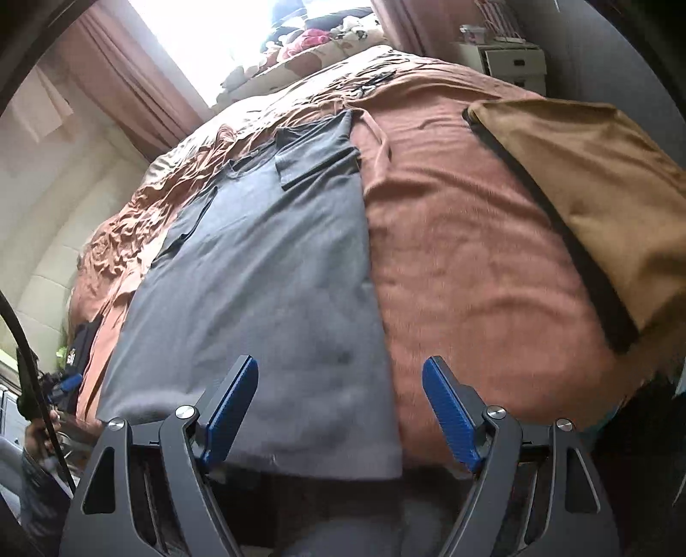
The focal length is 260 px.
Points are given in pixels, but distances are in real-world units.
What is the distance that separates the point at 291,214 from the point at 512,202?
283 mm

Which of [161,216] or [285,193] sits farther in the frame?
[161,216]

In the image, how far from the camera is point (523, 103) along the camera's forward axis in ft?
0.778

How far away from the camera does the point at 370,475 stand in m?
0.153

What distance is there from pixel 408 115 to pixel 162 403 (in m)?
0.618

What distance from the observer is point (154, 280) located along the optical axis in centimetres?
50.3

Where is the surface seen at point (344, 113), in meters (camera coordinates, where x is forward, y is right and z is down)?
(0.506, 0.009, -0.378)

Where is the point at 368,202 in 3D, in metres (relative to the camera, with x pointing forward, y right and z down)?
(0.316, 0.034, -0.101)

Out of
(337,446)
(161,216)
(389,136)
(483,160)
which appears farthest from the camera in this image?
(161,216)

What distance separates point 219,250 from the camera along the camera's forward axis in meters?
0.413

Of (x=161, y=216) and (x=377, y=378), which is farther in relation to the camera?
(x=161, y=216)

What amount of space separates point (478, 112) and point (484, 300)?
0.295 m

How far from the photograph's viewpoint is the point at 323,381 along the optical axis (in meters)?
0.205

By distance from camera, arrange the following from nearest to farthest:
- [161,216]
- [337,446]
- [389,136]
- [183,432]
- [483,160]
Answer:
[183,432]
[337,446]
[483,160]
[389,136]
[161,216]

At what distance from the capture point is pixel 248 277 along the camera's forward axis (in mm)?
326

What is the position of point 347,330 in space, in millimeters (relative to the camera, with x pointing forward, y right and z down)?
(226, 6, 37)

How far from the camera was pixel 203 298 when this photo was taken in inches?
13.80

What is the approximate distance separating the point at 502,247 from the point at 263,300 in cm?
24.7

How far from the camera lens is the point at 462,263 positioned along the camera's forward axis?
0.220 metres

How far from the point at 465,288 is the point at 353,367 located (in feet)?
0.361

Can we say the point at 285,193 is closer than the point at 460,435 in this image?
No

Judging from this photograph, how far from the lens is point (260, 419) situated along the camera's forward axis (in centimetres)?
20.7

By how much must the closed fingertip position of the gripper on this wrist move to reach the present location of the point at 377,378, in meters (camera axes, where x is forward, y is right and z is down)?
(0.063, 0.026, 0.032)

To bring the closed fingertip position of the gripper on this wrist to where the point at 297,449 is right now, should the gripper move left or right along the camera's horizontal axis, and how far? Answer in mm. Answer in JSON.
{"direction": "left", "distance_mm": 34}

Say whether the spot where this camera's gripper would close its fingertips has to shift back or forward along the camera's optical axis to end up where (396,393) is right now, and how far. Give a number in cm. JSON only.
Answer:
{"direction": "forward", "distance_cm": 5.5}

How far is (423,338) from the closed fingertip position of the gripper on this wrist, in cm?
9.1

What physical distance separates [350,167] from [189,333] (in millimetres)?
329
